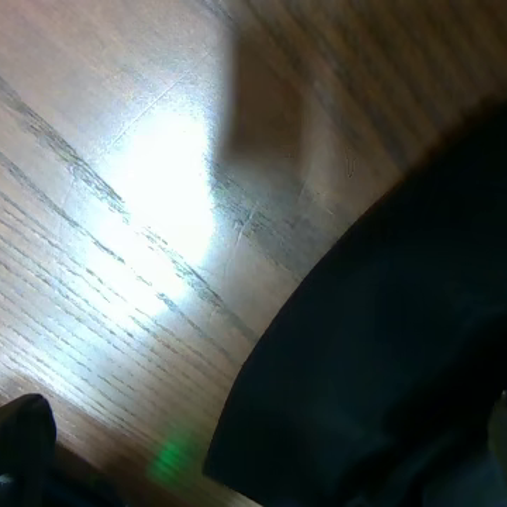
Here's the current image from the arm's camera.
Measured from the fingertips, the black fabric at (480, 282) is 101 mm away.
